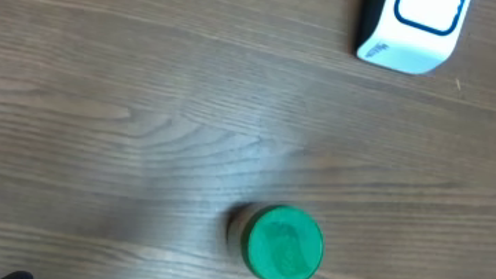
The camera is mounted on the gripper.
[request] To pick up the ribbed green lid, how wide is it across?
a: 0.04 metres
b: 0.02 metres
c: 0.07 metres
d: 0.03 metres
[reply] c: 0.07 metres
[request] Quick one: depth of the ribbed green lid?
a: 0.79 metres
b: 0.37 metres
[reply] b: 0.37 metres
